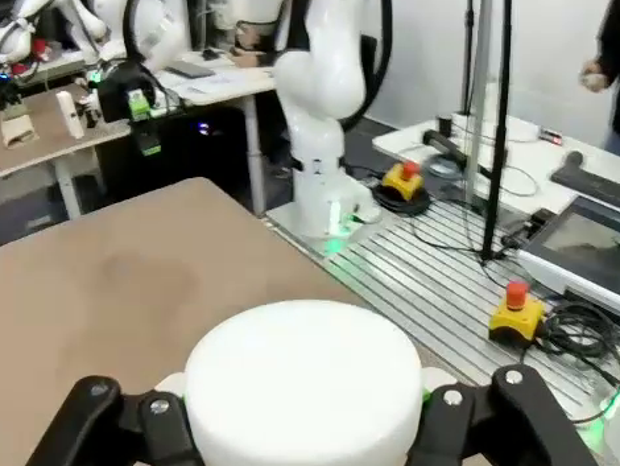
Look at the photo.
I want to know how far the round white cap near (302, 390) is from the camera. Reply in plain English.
The camera is separated from the round white cap near (302, 390) by 0.103 metres.
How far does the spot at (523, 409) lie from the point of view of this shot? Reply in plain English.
The camera is separated from the spot at (523, 409) by 0.101 metres.
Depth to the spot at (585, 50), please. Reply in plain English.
The distance from the camera to the spot at (585, 50) is 2.117 metres.
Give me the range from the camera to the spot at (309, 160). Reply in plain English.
The spot at (309, 160) appears at a camera distance of 0.985 metres.
